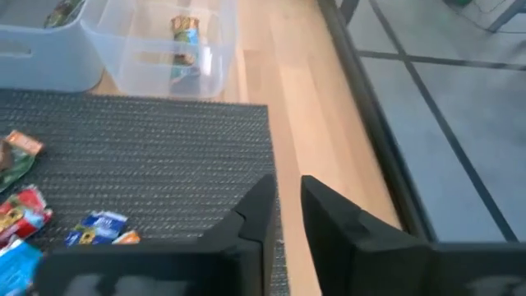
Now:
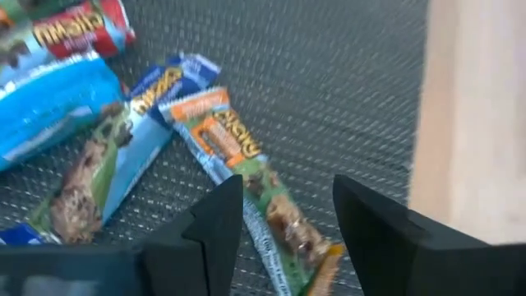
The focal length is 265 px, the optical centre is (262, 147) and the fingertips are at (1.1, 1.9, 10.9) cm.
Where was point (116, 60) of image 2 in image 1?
[37, 235]
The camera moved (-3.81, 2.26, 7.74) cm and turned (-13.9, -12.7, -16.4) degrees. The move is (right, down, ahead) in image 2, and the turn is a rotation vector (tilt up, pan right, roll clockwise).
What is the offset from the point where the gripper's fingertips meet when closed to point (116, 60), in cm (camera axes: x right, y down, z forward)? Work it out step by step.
In image 1: (37, 235)
Lens distortion: small
Corrected for the turn = (37, 235) rotated by (13.9, 12.7, 16.4) degrees = (122, 113)
Disparity in y = 113 − 60 = 53 px
Pixels from centre = 113 − 147 = -34 px
Depth = (focal length × move down − pixels from centre × move ahead) ÷ disparity = (265 × 2.26 − (-34) × 7.74) ÷ 53 = (598.9 − (-263.16)) ÷ 53 = 862.06 ÷ 53 = 16.3 cm
Right of the camera = (x − centre x) × depth ÷ focal length = (116 − 262) × 16.3 ÷ 265 = -9.0 cm
Down from the camera = (y − centre y) × depth ÷ focal length = (60 − 147) × 16.3 ÷ 265 = -5.4 cm
From the fingertips = (right, down, depth) − fingertips = (-9.0, -5.4, 16.3) − (1.1, 1.9, 10.9) = (-10.1, -7.3, 5.4) cm
Would the fingertips close on that exact spot? no
